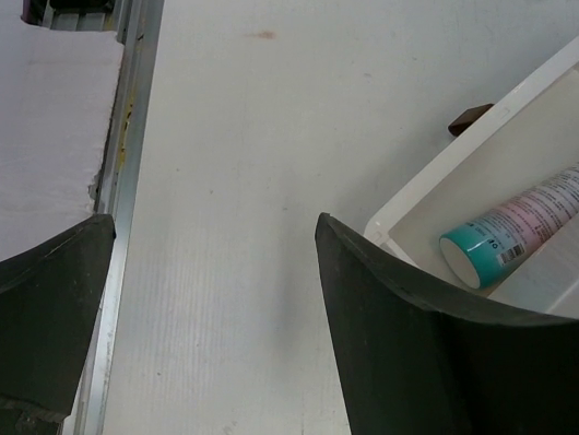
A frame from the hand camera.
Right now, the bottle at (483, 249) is 0.222 metres from the gripper tips.
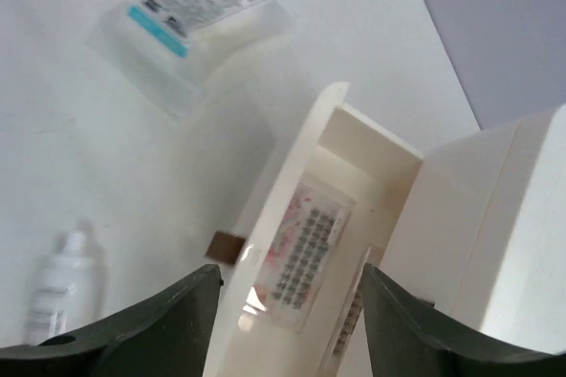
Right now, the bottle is 0.241 metres from the gripper tips.
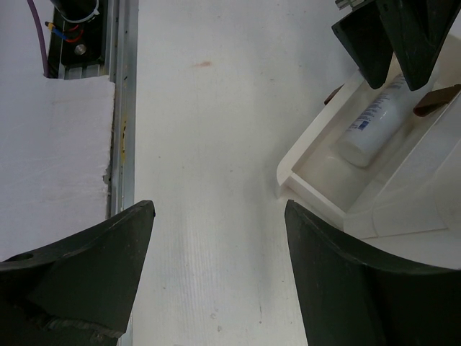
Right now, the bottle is 0.268 metres from the gripper tips.
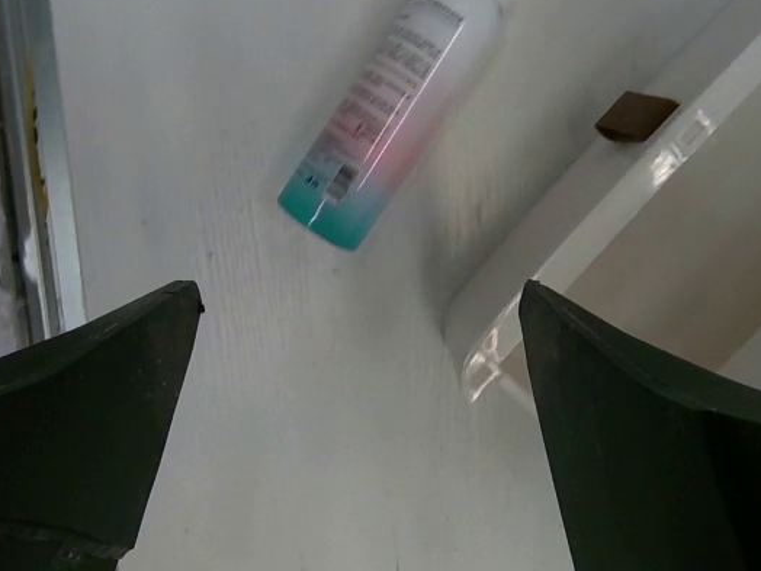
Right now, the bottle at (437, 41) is 0.136 metres from the gripper tips.
